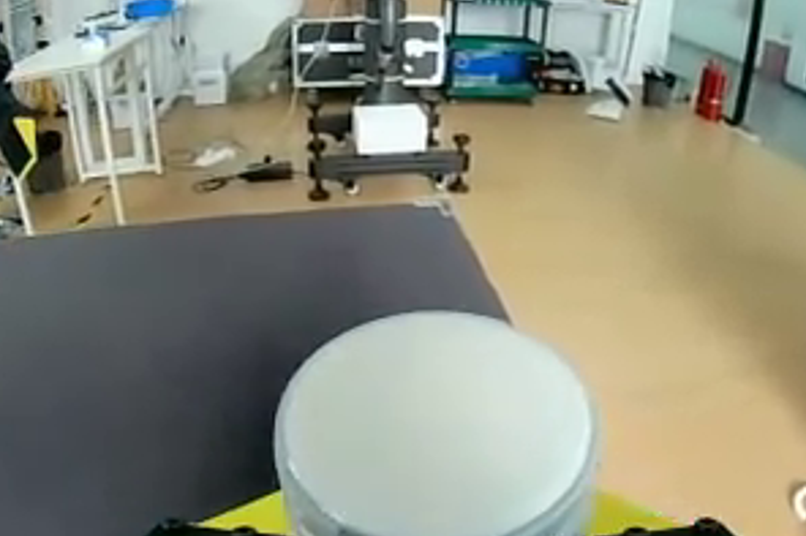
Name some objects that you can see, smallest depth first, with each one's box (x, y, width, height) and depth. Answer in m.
1. white table: [8, 22, 155, 212]; 1.609 m
2. red fire extinguisher: [694, 60, 33, 62]; 3.839 m

